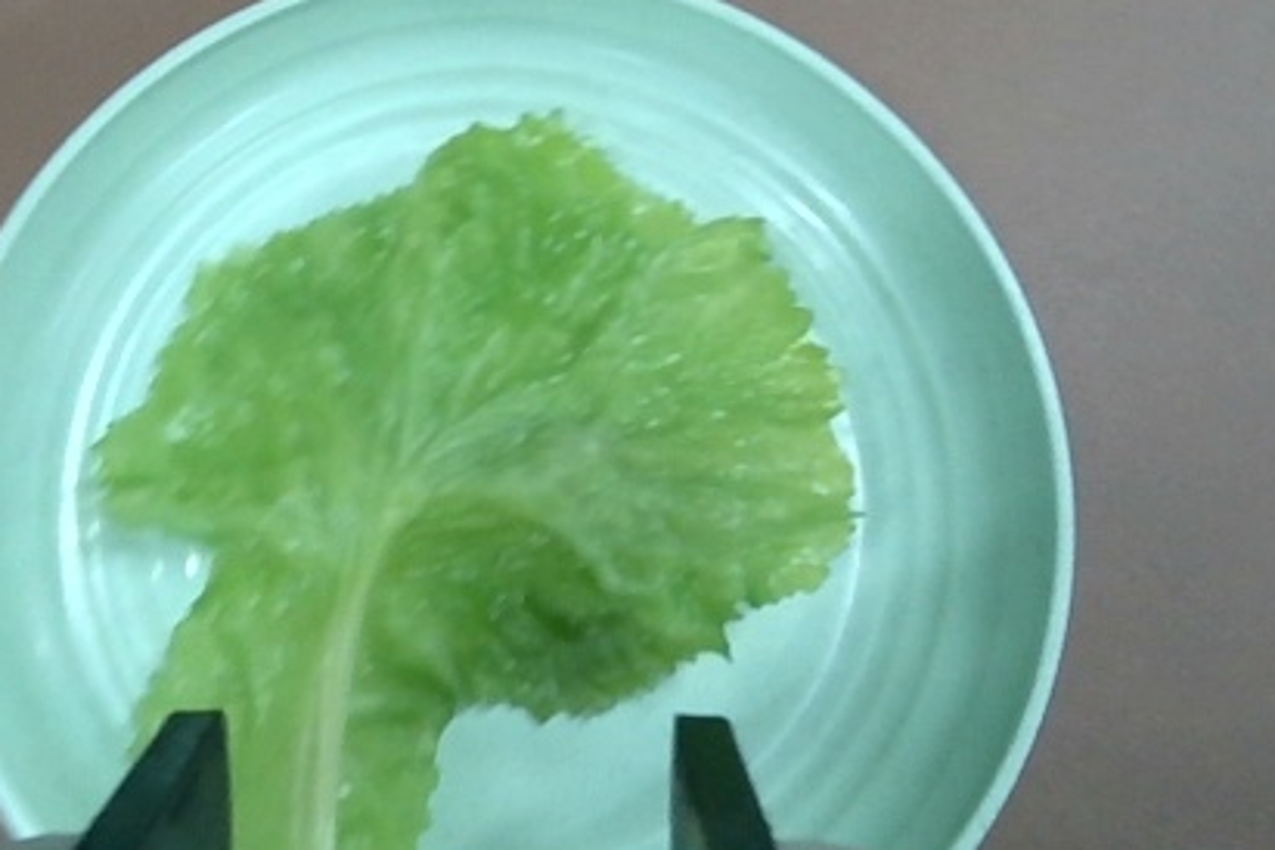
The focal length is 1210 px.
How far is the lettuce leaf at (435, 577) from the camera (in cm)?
22.0
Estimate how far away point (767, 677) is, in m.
0.22
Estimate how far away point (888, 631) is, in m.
0.22
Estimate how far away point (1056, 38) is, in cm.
27.0
